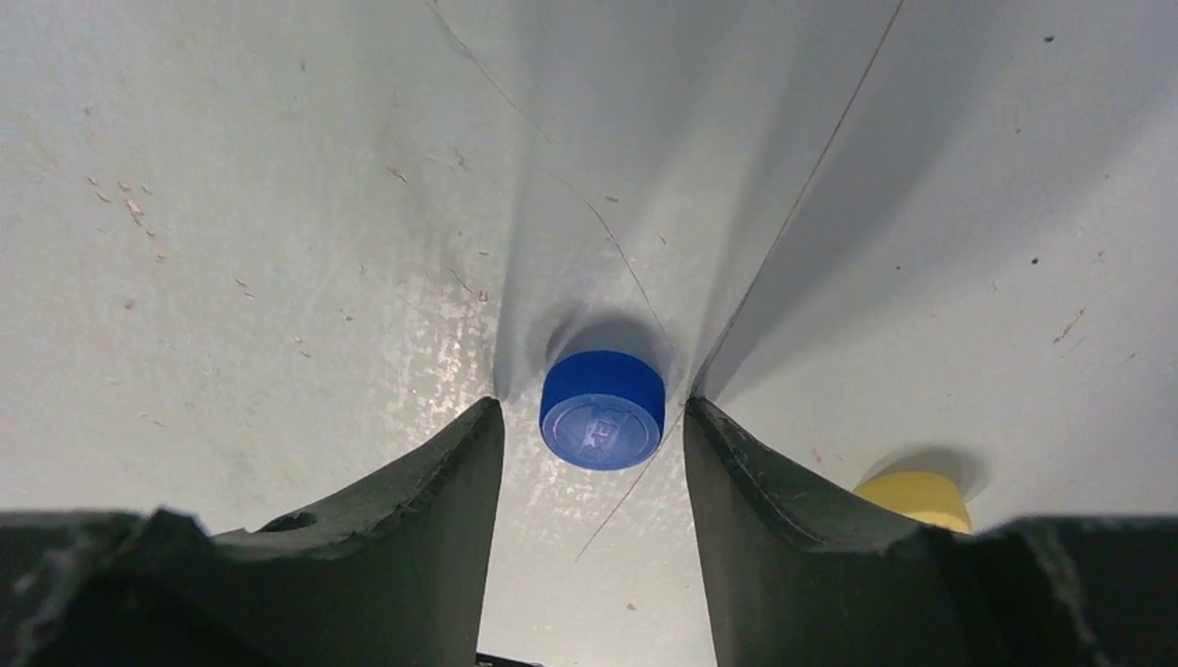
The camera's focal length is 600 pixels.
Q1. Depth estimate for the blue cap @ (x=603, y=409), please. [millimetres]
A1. 134

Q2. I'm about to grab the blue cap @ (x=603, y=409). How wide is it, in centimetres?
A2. 2.8

